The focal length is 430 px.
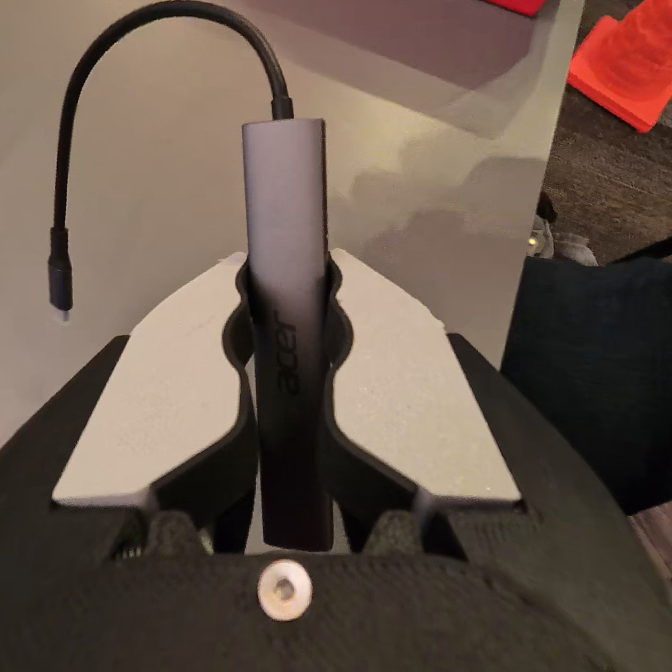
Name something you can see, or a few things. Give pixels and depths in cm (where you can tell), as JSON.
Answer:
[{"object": "short black cable", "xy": [110, 37]}, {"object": "hub", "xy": [285, 278], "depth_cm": 11.1}]

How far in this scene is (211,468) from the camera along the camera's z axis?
68mm

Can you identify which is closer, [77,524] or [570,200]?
[77,524]

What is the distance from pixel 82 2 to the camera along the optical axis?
0.258 metres

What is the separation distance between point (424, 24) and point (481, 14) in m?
0.050

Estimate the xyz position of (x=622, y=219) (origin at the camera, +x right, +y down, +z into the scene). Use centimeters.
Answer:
(74.3, -32.2, 121.0)

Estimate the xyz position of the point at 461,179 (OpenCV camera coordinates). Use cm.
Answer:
(8.2, -10.8, 29.2)

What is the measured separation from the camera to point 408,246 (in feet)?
0.899

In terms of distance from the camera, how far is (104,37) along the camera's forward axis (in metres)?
0.122

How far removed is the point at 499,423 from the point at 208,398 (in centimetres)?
5.1

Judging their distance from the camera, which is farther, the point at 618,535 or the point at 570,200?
the point at 570,200

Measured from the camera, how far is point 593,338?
0.337 m

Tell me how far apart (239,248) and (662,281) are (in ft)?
1.068

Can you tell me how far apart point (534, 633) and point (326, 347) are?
6.8 cm

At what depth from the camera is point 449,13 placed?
1.052 feet

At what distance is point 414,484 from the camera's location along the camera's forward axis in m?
0.068

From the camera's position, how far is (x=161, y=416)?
0.239 ft
